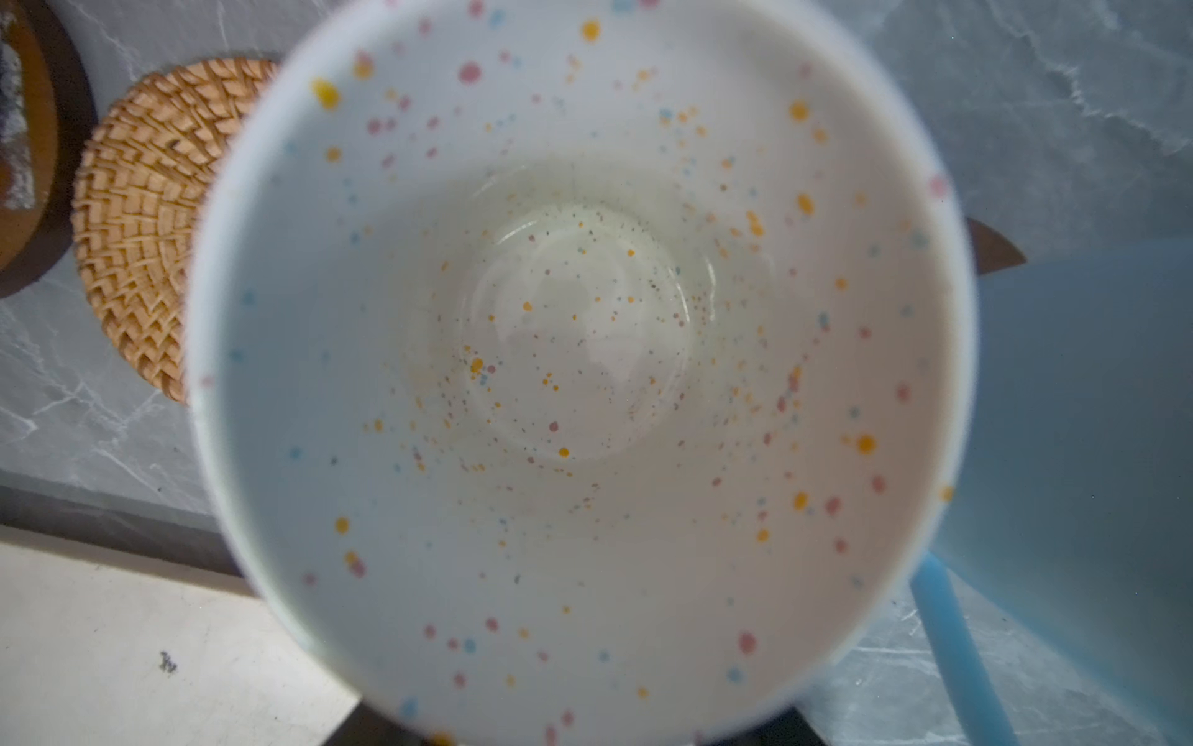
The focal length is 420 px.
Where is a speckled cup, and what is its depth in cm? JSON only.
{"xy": [581, 309], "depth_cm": 13.1}
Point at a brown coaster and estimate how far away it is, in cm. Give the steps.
Location: (155, 151)
Opposite edges: (114, 344), (192, 64)
Size in pixels = √((192 − 114)² + (344 − 64)²) = 291 px
Physical size ≈ 8.6 cm
Distance = focal length × physical size ÷ size in pixels = 420 × 8.6 ÷ 291 = 12.4 cm
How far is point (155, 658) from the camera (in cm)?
15.1
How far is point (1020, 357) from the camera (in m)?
0.08
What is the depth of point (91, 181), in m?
0.13
